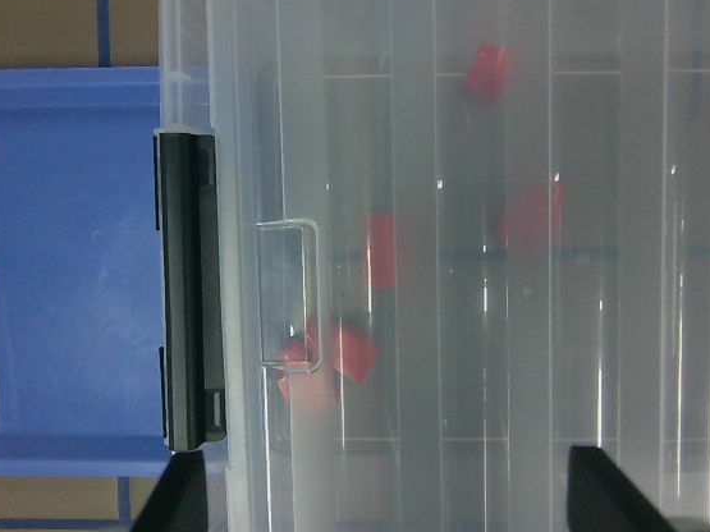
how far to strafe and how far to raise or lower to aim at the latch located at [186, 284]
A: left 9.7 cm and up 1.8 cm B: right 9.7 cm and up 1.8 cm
A: left 9.7 cm and up 1.8 cm

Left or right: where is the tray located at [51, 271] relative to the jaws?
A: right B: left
B: left

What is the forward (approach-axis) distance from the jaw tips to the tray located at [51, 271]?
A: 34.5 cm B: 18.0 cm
A: 34.5 cm

